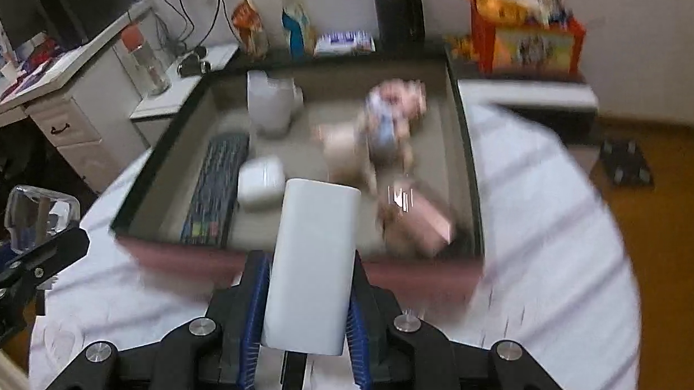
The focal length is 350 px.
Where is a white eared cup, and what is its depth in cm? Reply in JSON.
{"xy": [271, 103], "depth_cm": 33.6}
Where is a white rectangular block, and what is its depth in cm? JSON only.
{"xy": [313, 262], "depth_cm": 9.9}
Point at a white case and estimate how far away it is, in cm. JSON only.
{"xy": [260, 180], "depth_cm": 29.6}
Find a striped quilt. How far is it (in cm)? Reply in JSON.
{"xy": [542, 239], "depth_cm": 21.3}
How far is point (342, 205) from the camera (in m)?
0.108
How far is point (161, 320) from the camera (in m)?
0.250
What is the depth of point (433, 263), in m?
0.180
